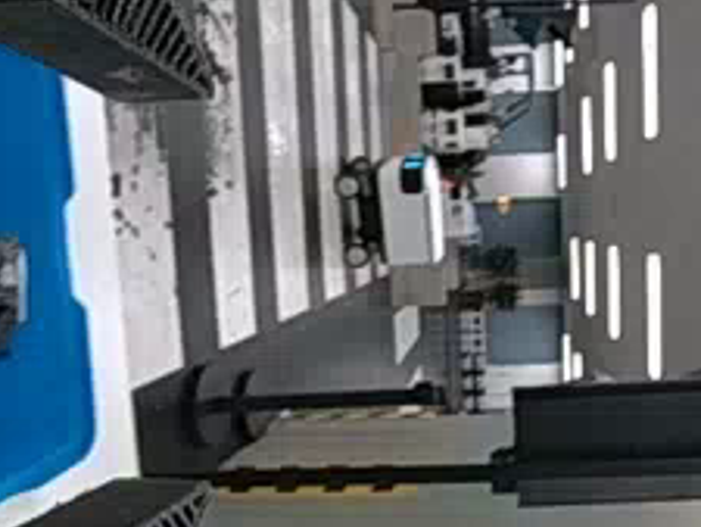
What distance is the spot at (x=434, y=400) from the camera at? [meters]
2.550 m
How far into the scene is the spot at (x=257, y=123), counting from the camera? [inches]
133.4 in
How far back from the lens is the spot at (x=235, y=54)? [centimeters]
313.2 cm
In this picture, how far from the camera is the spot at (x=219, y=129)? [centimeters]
294.9 cm
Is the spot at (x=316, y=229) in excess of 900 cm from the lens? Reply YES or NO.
NO
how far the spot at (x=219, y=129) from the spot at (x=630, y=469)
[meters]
2.114 m
